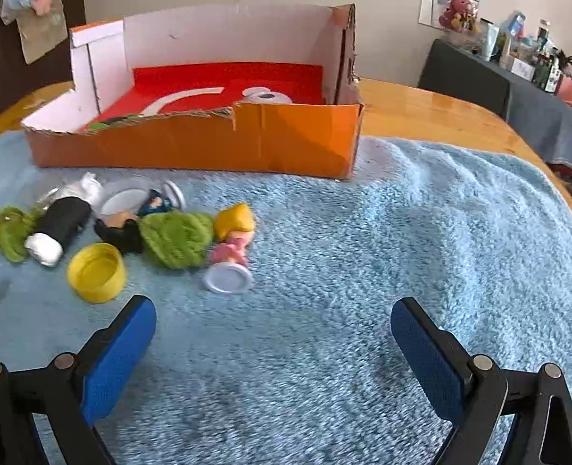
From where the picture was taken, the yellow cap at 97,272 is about 12.9 cm away.
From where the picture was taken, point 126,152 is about 18.6 cm away.
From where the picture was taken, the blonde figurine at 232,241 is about 14.2 cm away.
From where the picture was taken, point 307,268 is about 14.7 cm away.
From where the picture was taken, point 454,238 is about 15.8 cm away.
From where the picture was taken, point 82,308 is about 11.7 cm away.
